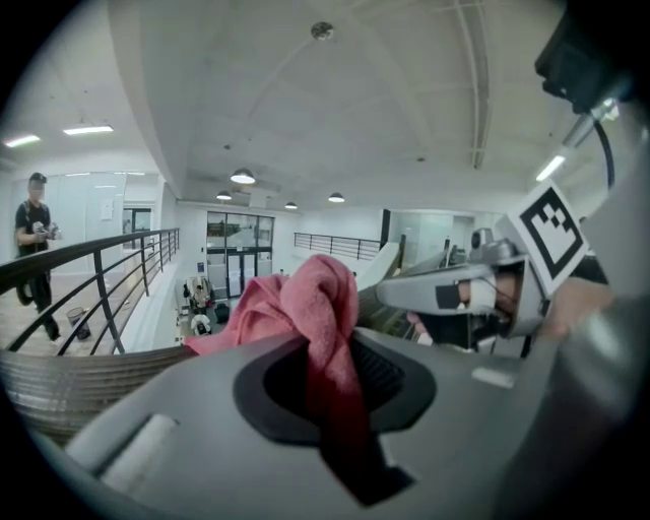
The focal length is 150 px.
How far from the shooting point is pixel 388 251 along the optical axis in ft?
13.36

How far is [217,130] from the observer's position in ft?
8.71

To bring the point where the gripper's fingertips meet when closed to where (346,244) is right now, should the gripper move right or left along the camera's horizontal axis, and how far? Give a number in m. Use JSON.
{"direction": "right", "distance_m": 0.876}

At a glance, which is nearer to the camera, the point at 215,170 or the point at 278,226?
the point at 215,170

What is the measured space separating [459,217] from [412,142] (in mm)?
3615

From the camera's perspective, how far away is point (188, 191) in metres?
4.63

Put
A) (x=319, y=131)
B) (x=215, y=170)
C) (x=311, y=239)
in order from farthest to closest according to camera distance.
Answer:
(x=311, y=239) > (x=215, y=170) > (x=319, y=131)

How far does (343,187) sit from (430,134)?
12.378ft

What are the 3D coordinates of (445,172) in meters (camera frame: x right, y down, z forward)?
(3.429, -2.251, 3.395)

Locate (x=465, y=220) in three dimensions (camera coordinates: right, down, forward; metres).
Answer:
(5.237, -1.111, 4.436)

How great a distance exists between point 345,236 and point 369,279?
325.6 centimetres

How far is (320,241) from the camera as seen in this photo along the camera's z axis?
24.106ft

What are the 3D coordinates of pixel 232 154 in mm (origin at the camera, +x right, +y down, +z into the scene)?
(-2895, -2968, 3805)

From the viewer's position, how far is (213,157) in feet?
12.25

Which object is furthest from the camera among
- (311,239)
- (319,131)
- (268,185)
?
(311,239)

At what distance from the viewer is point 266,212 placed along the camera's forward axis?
7.58 metres

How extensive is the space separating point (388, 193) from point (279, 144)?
12.310 ft

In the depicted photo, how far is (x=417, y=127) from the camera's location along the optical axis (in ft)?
7.84

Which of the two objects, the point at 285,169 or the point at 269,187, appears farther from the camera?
the point at 269,187

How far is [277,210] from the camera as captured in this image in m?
7.72

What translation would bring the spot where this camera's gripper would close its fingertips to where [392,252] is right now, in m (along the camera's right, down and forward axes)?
(1.931, -0.002, 4.078)

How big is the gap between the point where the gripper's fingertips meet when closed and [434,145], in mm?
4621

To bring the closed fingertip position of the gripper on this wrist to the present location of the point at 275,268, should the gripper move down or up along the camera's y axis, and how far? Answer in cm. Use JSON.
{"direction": "down", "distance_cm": 97.7}

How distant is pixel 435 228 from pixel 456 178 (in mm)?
2292

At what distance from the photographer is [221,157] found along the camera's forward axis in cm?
383.0

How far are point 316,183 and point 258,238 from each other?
4.12 metres

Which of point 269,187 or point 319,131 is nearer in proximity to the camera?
point 319,131
